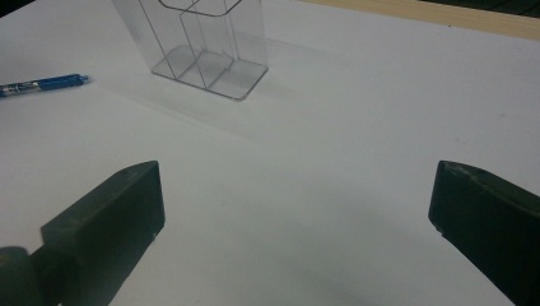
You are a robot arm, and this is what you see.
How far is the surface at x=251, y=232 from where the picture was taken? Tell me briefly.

Looking through the camera, the surface at x=251, y=232 is about 19.3 centimeters away.

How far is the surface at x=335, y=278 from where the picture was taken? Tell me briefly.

Looking through the camera, the surface at x=335, y=278 is about 17.0 centimeters away.

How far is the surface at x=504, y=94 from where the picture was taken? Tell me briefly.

Looking through the camera, the surface at x=504, y=94 is about 24.6 centimeters away.

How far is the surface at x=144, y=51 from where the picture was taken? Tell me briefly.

Looking through the camera, the surface at x=144, y=51 is about 28.8 centimeters away.

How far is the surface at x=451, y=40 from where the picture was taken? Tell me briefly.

Looking through the camera, the surface at x=451, y=40 is about 29.9 centimeters away.

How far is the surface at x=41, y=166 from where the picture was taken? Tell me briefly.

Looking through the camera, the surface at x=41, y=166 is about 24.5 centimeters away.

